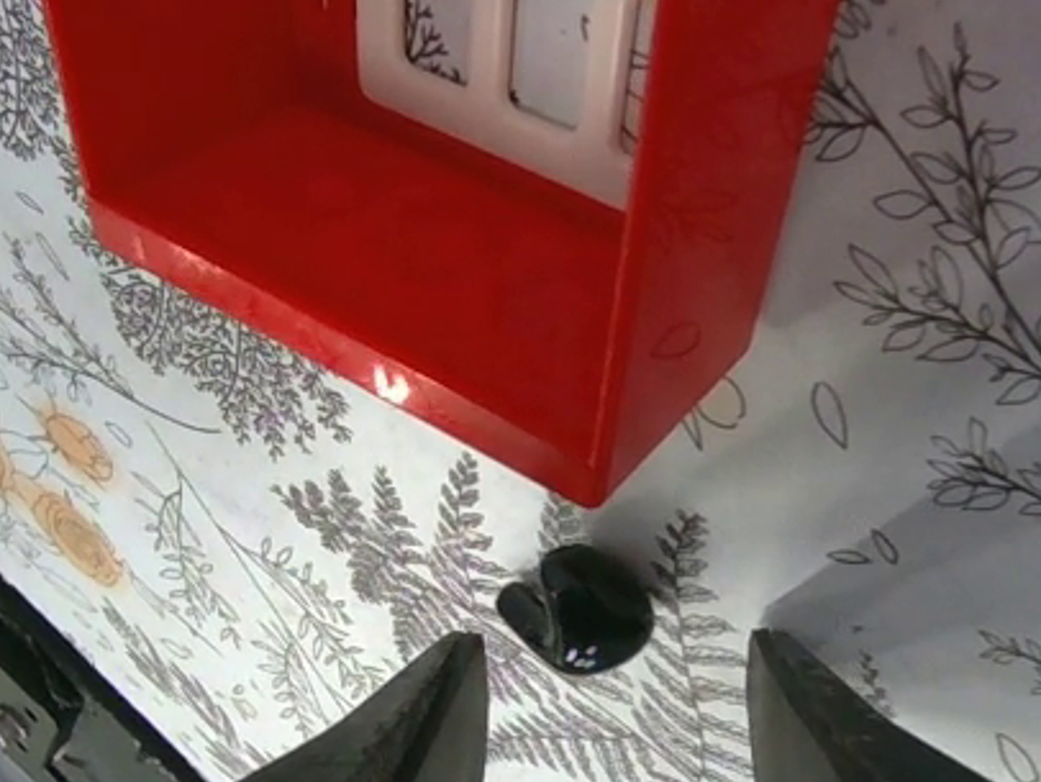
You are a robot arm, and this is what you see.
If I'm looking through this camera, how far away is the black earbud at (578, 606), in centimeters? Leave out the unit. 15.3
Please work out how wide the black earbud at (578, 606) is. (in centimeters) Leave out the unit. 1.7
